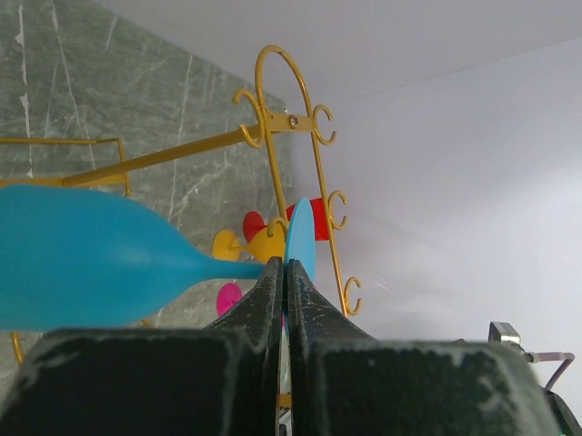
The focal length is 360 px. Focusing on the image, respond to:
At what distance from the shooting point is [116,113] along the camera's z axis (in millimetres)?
503

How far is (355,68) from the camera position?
0.74 metres

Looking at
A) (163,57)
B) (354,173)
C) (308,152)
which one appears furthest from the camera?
(308,152)

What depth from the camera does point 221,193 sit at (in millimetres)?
678

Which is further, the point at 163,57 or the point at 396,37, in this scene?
the point at 396,37

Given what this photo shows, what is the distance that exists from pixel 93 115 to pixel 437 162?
0.67 metres

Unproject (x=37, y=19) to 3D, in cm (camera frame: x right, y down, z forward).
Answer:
(-30.4, -24.2, 42.4)

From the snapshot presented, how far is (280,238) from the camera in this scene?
0.58 metres

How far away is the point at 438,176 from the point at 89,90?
0.68 meters

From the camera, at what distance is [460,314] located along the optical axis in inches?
30.17

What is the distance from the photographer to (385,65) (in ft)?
2.40

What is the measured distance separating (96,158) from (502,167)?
0.73 metres

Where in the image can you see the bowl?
[82, 256]

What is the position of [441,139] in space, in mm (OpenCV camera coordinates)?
(332, -178, 776)

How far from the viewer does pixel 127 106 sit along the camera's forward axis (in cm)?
51.9

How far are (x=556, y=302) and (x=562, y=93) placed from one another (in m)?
0.40

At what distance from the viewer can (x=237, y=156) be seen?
0.73 metres

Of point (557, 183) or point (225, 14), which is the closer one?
point (225, 14)
